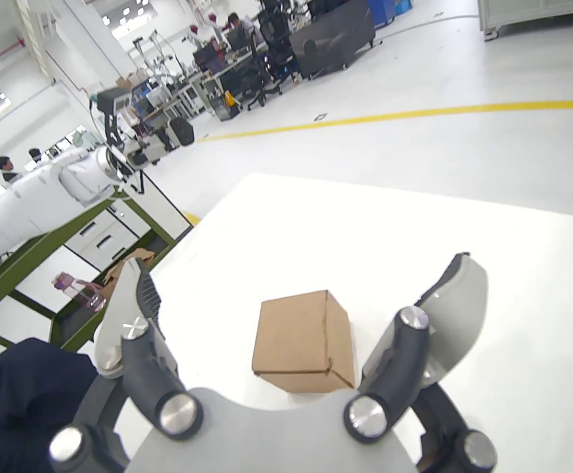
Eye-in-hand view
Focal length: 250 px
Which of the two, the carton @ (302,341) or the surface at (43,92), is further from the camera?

surface at (43,92)

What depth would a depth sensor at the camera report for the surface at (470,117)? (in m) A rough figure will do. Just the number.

1.4

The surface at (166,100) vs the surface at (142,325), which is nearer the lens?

surface at (142,325)

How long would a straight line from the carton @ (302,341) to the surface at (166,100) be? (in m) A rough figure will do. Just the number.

5.5

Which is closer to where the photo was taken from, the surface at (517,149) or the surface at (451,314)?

surface at (451,314)

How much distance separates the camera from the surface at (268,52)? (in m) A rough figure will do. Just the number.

3.7

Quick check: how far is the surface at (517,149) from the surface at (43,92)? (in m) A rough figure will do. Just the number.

7.6

